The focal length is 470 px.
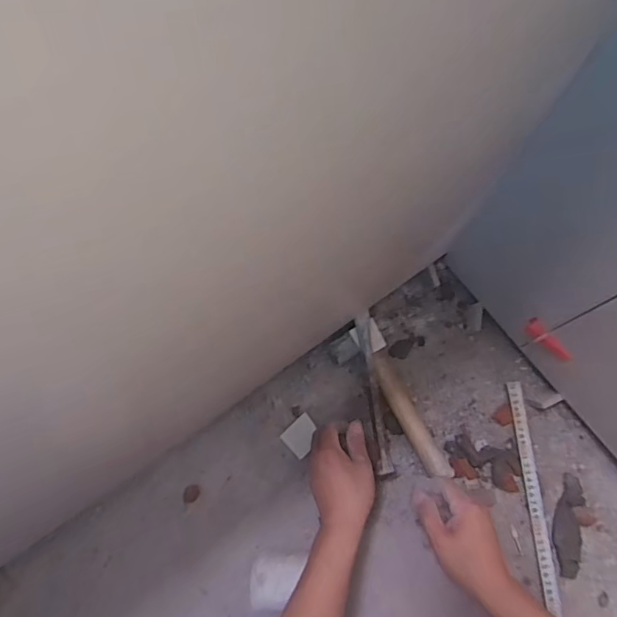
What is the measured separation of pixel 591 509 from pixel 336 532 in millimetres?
397

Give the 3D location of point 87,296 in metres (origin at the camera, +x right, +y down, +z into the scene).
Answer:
(-0.342, -0.019, 0.729)

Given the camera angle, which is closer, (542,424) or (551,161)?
(551,161)

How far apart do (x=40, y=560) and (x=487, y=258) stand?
73.3 cm

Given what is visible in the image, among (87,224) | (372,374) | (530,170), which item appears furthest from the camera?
(87,224)

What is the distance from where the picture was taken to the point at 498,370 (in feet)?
2.407

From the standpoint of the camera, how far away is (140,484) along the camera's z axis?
649mm

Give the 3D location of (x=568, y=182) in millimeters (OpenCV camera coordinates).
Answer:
(295, -144, 535)

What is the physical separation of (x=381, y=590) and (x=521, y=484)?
0.244 m

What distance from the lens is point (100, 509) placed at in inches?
25.09

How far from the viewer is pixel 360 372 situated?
2.348 feet

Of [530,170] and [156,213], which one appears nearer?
[530,170]

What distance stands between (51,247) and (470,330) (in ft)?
2.132

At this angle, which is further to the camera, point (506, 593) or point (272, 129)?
point (272, 129)

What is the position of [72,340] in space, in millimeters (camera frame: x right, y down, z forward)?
(-362, 49, 721)

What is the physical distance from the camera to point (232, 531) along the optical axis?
25.26 inches

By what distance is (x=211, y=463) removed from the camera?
661mm

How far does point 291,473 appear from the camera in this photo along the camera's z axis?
67.1 cm

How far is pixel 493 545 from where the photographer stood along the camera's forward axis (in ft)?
1.728

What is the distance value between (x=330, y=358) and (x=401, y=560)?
0.958 ft

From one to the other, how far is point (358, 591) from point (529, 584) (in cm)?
22.7

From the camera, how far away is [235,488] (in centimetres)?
65.6

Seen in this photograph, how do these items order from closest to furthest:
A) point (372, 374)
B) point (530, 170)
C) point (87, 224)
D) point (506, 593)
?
point (506, 593) < point (530, 170) < point (372, 374) < point (87, 224)
